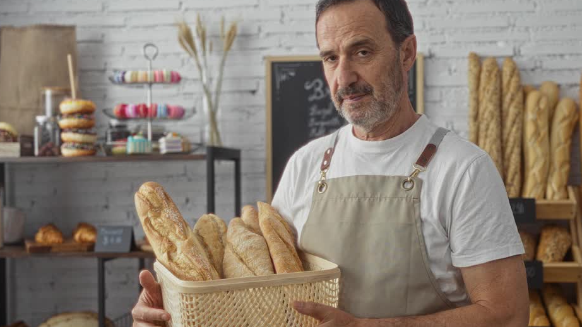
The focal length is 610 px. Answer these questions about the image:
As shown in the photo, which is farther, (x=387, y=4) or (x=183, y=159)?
(x=183, y=159)

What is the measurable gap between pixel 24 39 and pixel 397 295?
265cm

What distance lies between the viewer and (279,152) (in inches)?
127

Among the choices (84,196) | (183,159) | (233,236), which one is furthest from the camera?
(84,196)

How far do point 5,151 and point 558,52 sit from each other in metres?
2.72

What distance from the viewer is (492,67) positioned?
2.91 m

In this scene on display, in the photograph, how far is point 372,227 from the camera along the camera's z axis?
1443mm

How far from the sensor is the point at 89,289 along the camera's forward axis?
343cm

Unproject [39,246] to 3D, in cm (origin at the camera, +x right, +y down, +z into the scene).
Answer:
(-118, 39, 296)

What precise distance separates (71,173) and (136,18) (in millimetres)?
918

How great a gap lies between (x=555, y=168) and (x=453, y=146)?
1.58 metres

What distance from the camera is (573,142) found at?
2.95m

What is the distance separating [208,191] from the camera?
2.78 m

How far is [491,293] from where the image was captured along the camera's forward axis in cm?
130

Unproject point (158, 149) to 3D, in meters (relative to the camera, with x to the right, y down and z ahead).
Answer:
(-0.62, -0.06, 2.95)

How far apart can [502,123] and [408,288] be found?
1.75 m

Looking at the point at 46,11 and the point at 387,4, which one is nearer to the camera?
the point at 387,4

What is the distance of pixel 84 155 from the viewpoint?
116 inches

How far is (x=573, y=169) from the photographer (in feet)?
9.70

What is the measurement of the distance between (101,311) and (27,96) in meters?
1.18

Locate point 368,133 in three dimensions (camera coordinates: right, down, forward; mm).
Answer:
(196, -76, 1540)

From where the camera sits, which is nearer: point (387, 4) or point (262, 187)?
point (387, 4)

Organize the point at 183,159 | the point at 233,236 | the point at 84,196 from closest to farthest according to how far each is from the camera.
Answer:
the point at 233,236 < the point at 183,159 < the point at 84,196
